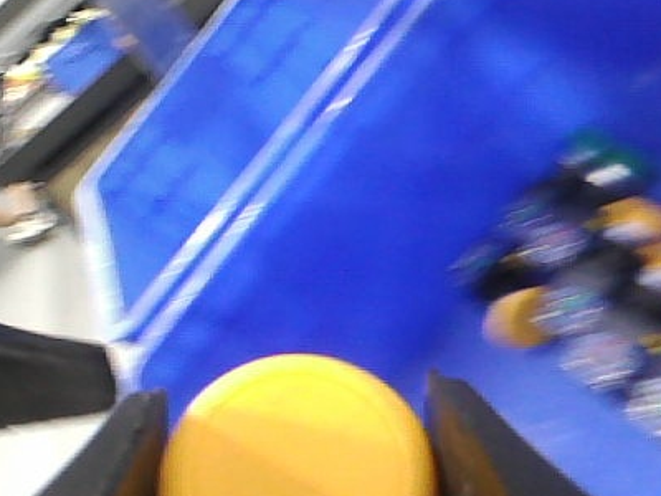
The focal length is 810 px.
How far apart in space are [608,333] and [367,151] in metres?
0.169

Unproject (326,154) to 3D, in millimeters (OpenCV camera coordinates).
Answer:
(-2, -56, 482)

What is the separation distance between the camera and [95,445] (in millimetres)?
95

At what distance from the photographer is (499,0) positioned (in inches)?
18.66

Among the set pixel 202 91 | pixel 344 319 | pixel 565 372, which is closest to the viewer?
pixel 565 372

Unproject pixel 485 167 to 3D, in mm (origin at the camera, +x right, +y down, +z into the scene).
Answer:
(97, -51, 521)

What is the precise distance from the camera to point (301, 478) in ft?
0.351

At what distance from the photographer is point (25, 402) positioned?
0.243m

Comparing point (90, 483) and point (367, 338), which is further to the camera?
point (367, 338)

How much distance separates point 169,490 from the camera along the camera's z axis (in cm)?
10.4

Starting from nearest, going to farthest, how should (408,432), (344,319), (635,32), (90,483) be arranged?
(90,483), (408,432), (635,32), (344,319)

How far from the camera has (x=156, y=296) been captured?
536mm

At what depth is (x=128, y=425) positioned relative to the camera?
0.325 feet

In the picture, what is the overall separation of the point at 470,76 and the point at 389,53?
0.055m

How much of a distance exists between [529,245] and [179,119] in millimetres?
504

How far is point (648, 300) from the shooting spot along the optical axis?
0.416 metres

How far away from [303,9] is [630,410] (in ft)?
1.841

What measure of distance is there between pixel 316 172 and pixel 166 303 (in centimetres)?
13.7

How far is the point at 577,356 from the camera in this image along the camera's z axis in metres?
0.430

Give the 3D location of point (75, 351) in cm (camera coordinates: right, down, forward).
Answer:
(-7.6, 3.1, 24.0)

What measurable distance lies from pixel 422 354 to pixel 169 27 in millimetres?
537

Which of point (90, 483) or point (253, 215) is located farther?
point (253, 215)

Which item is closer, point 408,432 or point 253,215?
point 408,432
